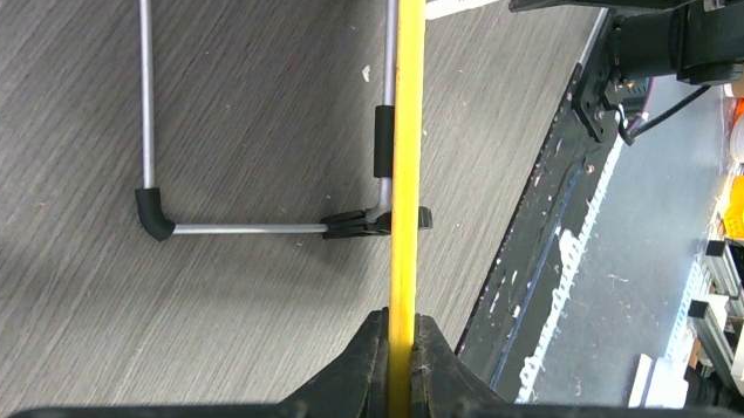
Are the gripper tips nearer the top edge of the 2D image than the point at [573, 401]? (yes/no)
Yes
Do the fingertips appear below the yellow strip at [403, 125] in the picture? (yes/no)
Yes
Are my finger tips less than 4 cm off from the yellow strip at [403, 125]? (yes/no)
No
